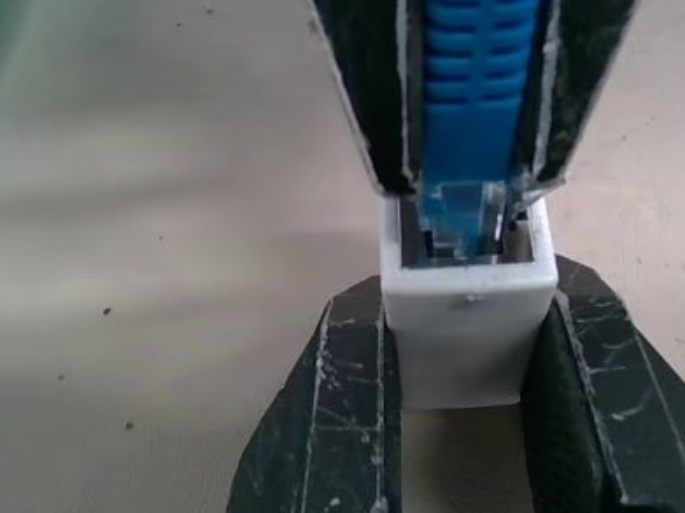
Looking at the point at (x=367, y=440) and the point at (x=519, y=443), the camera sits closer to the point at (x=367, y=440).
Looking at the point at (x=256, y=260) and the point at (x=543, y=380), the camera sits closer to the point at (x=543, y=380).
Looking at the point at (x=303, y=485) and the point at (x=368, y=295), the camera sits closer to the point at (x=303, y=485).
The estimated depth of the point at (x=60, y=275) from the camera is 114 mm.
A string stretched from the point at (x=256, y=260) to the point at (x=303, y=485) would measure 53 mm.
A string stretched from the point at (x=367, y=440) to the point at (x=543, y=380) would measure 24 mm.
